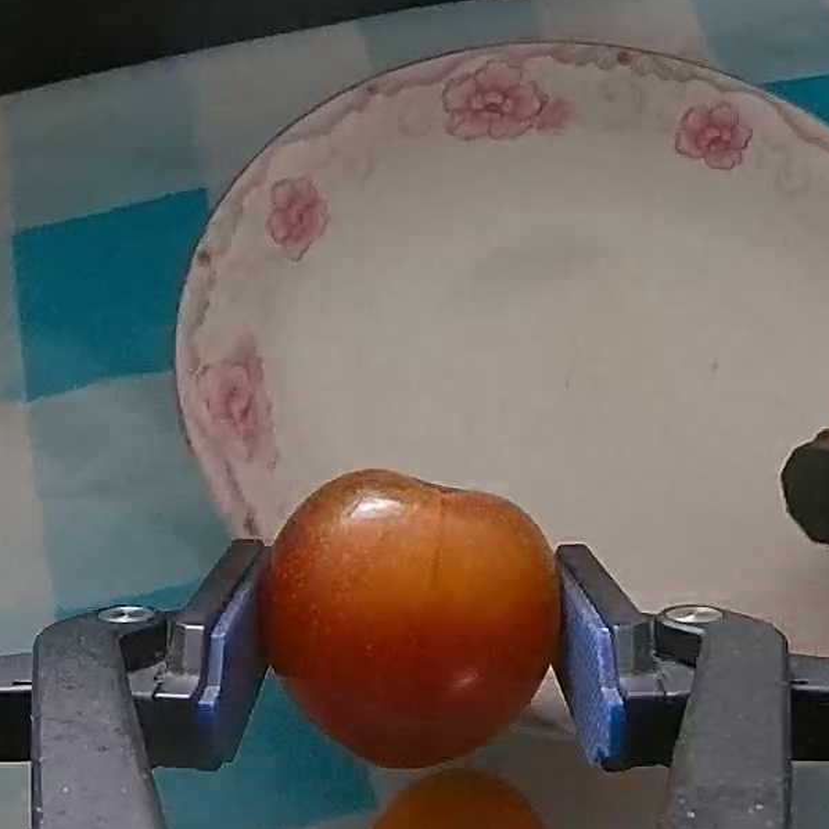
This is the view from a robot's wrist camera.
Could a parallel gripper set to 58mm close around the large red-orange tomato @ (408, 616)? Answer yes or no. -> yes
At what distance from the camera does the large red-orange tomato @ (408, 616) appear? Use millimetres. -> Approximately 123mm.
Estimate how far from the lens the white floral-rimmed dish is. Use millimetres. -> The depth is 255mm.
